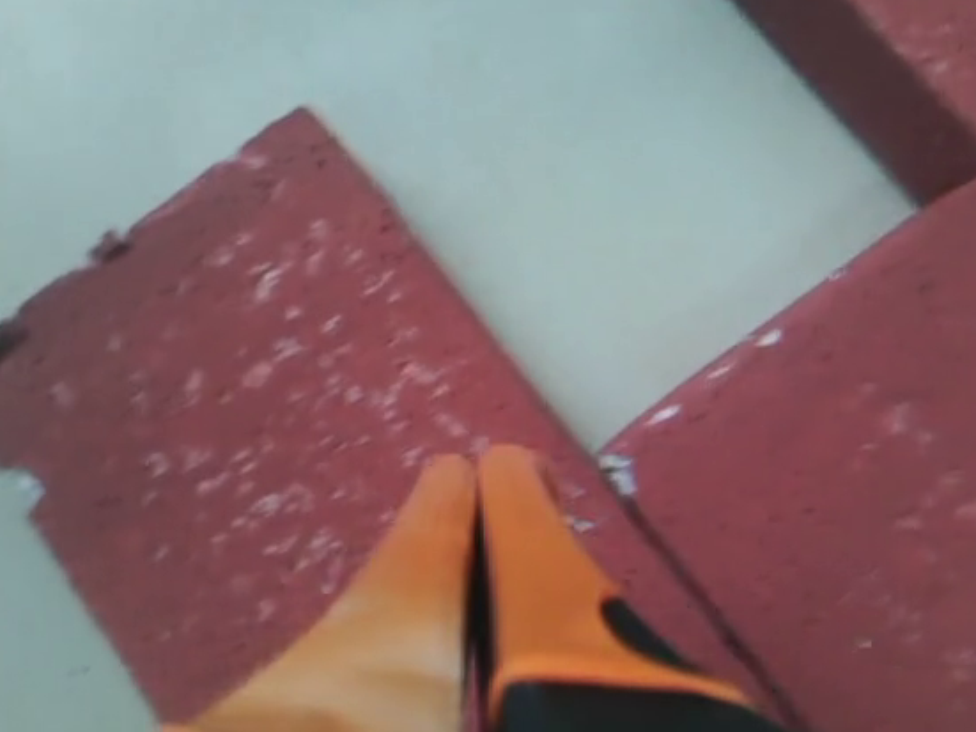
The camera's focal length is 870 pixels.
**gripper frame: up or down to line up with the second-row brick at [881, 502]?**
Down

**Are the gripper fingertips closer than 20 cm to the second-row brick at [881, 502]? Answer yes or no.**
Yes

